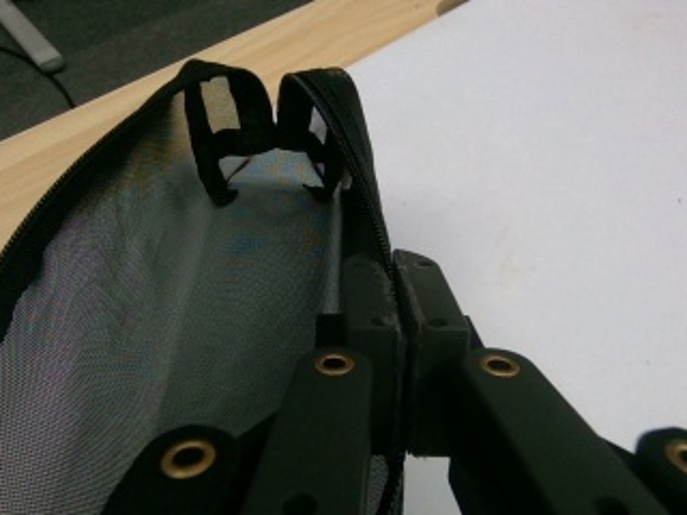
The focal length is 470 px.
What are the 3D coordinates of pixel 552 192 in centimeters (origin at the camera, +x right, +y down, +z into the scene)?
(10.0, -3.1, 22.1)

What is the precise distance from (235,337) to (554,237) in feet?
0.470

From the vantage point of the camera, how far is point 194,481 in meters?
0.052

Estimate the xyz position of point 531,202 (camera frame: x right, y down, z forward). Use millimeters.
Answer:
(88, -26, 216)

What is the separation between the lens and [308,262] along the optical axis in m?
0.192

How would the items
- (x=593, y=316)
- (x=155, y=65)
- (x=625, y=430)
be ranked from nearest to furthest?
(x=625, y=430)
(x=593, y=316)
(x=155, y=65)

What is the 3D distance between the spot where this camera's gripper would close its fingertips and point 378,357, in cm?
3.7

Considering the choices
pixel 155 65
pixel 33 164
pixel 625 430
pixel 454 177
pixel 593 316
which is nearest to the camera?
pixel 625 430

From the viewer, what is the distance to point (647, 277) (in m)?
0.194

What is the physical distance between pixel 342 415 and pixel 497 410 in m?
0.020

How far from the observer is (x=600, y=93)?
263 mm

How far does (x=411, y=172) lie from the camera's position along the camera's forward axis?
0.227 metres

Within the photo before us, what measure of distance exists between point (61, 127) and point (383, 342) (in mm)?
270

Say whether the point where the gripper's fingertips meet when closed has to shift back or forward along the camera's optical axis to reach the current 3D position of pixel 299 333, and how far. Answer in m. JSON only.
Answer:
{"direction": "forward", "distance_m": 0.061}

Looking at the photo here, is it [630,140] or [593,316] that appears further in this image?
[630,140]

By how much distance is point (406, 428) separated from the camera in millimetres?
79

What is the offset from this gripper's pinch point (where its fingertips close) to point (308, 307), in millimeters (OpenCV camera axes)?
(-24, 12, 68)

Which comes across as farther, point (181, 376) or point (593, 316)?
point (593, 316)

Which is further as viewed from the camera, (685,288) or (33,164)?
(33,164)

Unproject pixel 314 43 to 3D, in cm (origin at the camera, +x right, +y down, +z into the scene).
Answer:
(-2.0, -14.9, 32.4)

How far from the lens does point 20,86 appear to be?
1403mm

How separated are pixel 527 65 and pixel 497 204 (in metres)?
0.116

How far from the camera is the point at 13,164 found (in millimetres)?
250

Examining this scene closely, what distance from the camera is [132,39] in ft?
5.051

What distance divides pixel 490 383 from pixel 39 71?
1779 mm

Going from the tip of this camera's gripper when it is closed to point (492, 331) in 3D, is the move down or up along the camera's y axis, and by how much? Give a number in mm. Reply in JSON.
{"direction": "down", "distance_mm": 21}

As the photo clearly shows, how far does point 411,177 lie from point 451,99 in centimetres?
6.5
